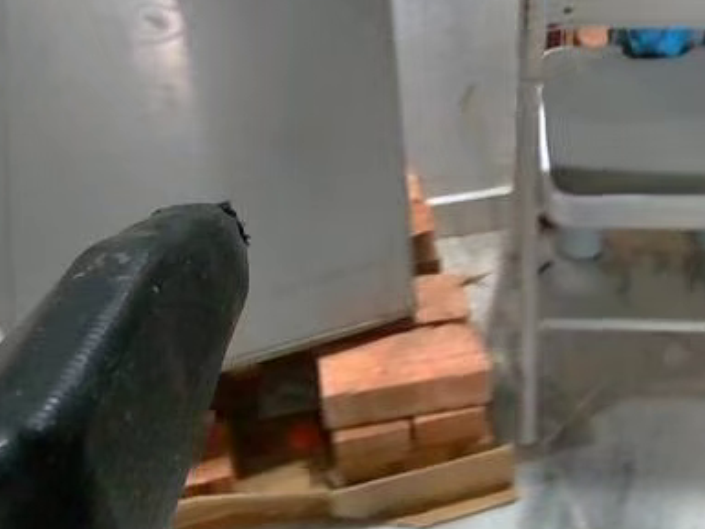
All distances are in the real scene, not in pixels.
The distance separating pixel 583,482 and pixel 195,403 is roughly 97.4 cm.
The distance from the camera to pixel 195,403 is 8.7 cm.
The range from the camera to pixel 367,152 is 78.6 cm.
